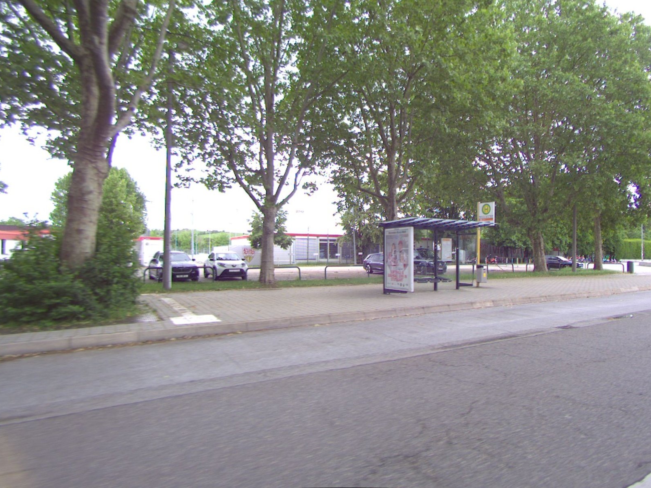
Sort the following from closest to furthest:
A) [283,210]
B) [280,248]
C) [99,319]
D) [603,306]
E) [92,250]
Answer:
[99,319]
[92,250]
[603,306]
[283,210]
[280,248]

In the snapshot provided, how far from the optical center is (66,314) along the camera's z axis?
8.35 m

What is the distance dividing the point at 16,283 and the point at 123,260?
2035 millimetres

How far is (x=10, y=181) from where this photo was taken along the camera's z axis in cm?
3251

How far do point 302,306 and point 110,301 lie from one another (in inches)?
167

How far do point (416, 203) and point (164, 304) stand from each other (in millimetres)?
38914

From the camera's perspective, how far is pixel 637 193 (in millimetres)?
29801

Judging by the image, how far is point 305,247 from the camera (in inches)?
1829

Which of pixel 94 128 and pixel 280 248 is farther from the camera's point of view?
pixel 280 248

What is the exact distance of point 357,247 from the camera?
46.1m

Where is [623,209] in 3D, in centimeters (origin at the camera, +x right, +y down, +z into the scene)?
(2484, -281, 3202)

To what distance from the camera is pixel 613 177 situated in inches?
981

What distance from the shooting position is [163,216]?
1635 cm

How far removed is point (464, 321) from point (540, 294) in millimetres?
6435

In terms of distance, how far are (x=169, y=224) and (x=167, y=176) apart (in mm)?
1844

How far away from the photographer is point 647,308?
437 inches

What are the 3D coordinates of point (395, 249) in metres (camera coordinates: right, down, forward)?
(2.31, 0.16, 13.11)

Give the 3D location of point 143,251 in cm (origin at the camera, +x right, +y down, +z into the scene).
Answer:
(-1784, 73, 4054)

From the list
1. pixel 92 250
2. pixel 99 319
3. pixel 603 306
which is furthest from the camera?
pixel 603 306

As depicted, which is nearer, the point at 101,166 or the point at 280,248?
the point at 101,166

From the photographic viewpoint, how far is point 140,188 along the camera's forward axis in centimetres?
7562

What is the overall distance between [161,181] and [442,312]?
39.6 ft

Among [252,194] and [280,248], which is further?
[280,248]
